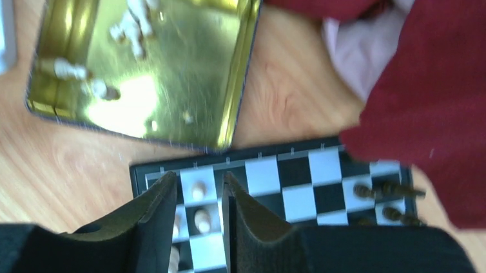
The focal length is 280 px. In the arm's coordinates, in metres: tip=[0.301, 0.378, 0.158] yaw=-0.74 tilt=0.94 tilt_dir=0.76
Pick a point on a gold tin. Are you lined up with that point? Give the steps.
Gold tin: at (173, 107)
Where the gripper would land, going straight down: (191, 169)
Error right in the image ≈ -0.018 m
Error up in the image ≈ 0.062 m
Image right, in the arm's axes = (cos(yaw), sin(yaw)) = (cos(-0.74), sin(-0.74)) = (0.738, -0.674)
Image up, in the arm's axes = (-sin(yaw), cos(yaw)) = (0.674, 0.738)
Move = error right × image right + error up × image up = -0.018 × (0.738, -0.674) + 0.062 × (0.674, 0.738) = (0.029, 0.058) m
New position = tip + move = (0.301, 0.378) + (0.029, 0.058) = (0.330, 0.436) m
Length of the move = √(0.029² + 0.058²) = 0.065 m
Lined up (within 0.02 m)? 0.065 ≥ 0.02, so no
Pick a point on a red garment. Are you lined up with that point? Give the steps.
Red garment: at (422, 128)
Where the gripper would land, going straight down: (191, 169)
Error right in the image ≈ 0.120 m
Error up in the image ≈ 0.027 m
Image right, in the arm's axes = (cos(yaw), sin(yaw)) = (cos(-0.74), sin(-0.74)) = (0.738, -0.674)
Image up, in the arm's axes = (-sin(yaw), cos(yaw)) = (0.674, 0.738)
Move = error right × image right + error up × image up = 0.120 × (0.738, -0.674) + 0.027 × (0.674, 0.738) = (0.107, -0.061) m
New position = tip + move = (0.301, 0.378) + (0.107, -0.061) = (0.408, 0.317) m
Length of the move = √(0.107² + (-0.061)²) = 0.123 m
Lined up (within 0.02 m)? 0.123 ≥ 0.02, so no
